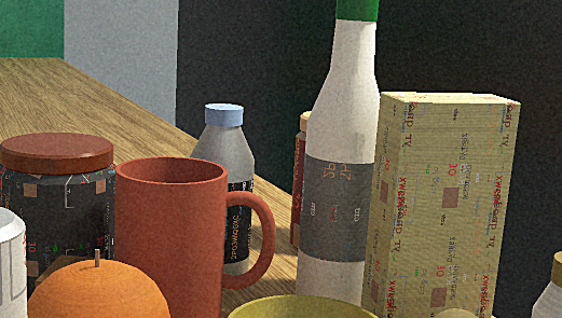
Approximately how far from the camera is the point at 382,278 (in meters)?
0.527

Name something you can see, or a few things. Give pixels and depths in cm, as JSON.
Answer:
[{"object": "mug", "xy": [183, 234], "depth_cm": 50.2}, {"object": "box", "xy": [437, 206], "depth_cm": 51.7}]

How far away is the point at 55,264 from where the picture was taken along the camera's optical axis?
0.524 meters

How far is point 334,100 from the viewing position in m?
0.545

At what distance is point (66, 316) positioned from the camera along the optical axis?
1.311ft

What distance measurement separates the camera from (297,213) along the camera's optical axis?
26.81 inches

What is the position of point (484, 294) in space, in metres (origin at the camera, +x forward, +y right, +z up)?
(0.546, 0.146, -0.097)

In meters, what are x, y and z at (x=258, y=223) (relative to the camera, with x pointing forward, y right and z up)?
(0.766, -0.023, -0.065)

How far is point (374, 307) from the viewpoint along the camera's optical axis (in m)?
0.539

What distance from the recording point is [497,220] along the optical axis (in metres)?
0.534

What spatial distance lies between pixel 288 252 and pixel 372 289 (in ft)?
0.519

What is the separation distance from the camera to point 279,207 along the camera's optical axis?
2.703 ft

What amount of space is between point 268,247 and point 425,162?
12.7 cm
